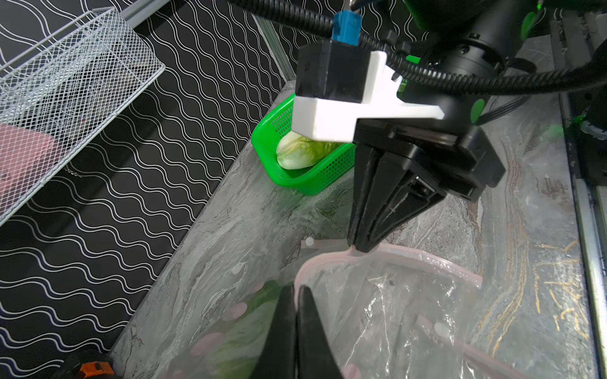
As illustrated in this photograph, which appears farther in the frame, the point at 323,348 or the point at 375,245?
the point at 375,245

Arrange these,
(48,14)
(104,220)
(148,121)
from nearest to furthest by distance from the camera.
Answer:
(48,14) → (104,220) → (148,121)

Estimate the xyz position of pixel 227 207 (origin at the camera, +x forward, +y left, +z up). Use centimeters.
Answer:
(57.5, 19.4, -7.1)

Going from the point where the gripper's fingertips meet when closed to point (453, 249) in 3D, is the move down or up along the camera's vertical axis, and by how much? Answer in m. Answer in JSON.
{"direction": "down", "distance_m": 0.046}

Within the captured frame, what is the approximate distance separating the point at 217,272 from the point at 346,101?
0.471 m

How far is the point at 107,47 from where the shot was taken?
35.9 centimetres

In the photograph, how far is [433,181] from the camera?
0.150 meters

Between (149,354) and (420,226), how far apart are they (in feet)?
1.845

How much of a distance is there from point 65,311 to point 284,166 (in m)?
0.527

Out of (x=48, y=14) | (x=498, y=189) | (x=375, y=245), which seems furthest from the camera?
(x=48, y=14)

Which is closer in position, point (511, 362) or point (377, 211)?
point (377, 211)

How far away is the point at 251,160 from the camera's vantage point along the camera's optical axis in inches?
25.65

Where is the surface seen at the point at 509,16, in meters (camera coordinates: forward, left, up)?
(0.133, -0.133, 0.096)

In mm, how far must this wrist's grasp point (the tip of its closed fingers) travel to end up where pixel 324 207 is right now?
354

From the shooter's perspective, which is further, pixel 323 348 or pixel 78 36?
pixel 78 36

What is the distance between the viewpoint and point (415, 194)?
0.162 metres

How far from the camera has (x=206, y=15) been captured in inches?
24.22

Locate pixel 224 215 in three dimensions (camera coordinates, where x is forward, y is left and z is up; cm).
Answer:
(56.1, 19.8, -9.0)

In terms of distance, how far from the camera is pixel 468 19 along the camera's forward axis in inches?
5.44

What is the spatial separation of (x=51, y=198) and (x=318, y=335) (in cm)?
58.6

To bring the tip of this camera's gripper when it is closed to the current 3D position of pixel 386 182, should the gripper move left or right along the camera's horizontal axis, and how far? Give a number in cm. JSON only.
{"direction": "right", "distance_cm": 6.2}

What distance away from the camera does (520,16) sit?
5.30 inches

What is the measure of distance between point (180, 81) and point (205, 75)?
0.079 m

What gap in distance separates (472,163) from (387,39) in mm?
85

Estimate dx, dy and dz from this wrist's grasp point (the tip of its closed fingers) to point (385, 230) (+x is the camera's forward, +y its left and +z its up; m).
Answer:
(0.073, -0.068, 0.013)

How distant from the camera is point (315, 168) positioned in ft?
1.315

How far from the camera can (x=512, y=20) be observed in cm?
13.4
